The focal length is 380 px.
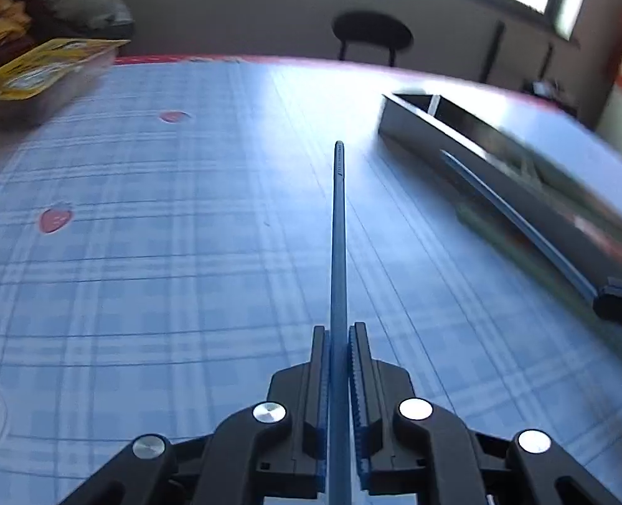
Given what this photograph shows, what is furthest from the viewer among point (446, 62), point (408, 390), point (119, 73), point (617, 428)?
point (446, 62)

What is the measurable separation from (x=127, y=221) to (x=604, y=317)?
28.0 centimetres

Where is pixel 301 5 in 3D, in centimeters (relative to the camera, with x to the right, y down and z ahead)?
(-4.2, -79.0, 105.2)

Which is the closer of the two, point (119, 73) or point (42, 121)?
point (42, 121)

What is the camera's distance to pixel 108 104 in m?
0.328

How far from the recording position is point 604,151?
1.750ft

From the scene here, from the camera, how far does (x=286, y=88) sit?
414 mm

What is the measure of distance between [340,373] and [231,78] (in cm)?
40.4

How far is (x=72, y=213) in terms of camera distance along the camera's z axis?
20.8 cm

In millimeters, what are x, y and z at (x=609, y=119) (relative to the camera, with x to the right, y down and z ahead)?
(1516, -680, 1440)

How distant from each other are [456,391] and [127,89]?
41.3 centimetres

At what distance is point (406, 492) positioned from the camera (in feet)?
0.225

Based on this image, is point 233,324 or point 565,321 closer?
point 233,324

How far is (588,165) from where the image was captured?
44.9 cm

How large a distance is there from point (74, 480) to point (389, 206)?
0.810ft

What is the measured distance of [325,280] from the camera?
203 millimetres

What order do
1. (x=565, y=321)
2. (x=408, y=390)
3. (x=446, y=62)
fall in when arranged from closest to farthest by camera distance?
(x=408, y=390), (x=565, y=321), (x=446, y=62)

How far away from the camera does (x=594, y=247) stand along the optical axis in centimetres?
21.0

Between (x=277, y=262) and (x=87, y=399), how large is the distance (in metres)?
0.121

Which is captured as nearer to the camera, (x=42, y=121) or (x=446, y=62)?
(x=42, y=121)

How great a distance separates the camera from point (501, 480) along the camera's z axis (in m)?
0.063

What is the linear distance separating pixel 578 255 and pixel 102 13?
1060 millimetres

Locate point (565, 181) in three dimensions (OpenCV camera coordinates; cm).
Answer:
(23.0, -6.4, 28.9)
